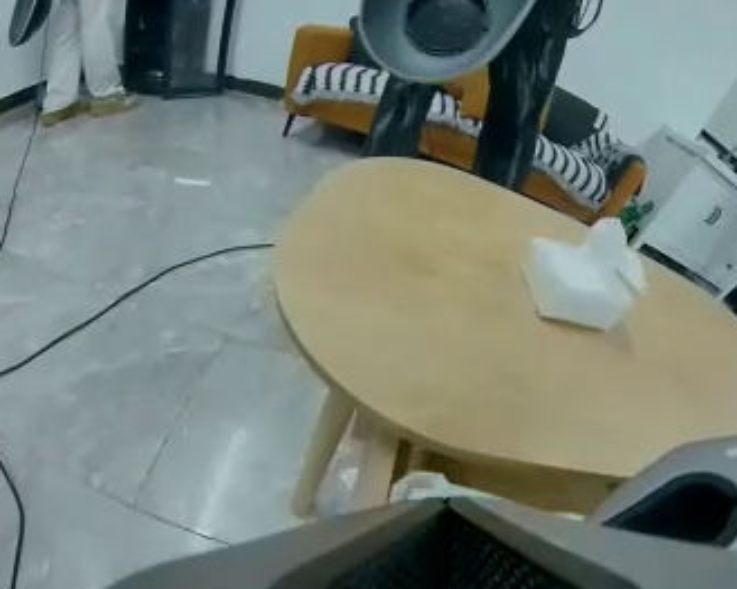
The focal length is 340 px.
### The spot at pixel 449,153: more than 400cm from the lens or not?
no

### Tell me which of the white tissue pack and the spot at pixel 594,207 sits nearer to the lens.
the white tissue pack

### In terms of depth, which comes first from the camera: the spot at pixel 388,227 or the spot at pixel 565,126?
the spot at pixel 388,227

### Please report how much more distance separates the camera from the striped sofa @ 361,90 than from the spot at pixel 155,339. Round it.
64cm

